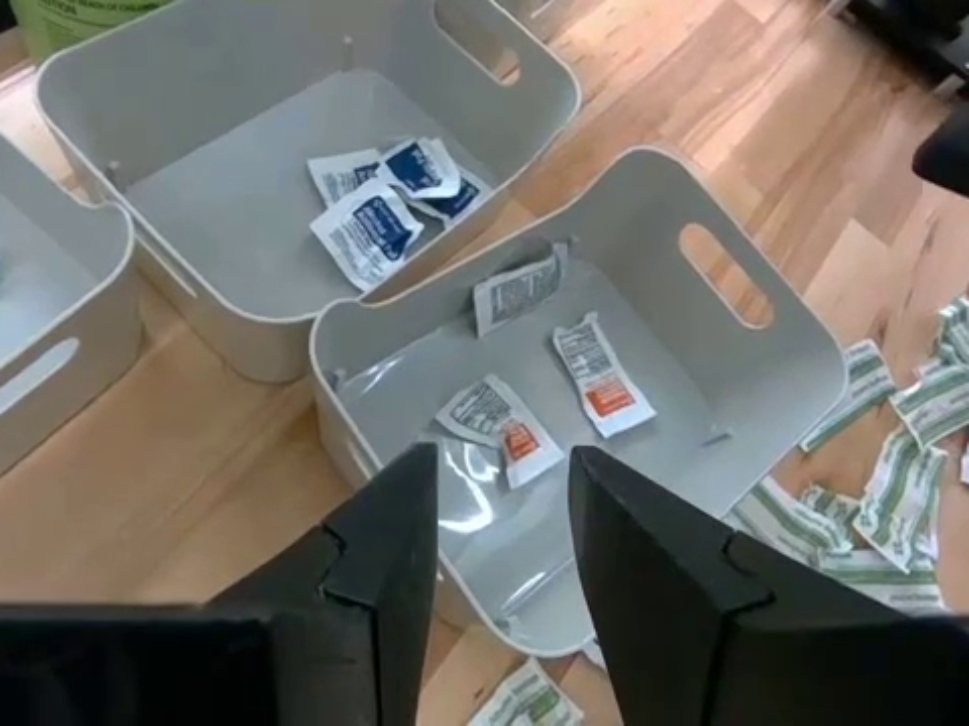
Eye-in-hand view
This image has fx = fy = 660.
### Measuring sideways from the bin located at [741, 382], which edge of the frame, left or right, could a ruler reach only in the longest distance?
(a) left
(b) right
a

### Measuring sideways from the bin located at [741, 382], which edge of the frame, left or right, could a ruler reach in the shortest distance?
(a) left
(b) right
b

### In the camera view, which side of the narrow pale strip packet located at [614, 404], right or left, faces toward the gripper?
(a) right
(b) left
b

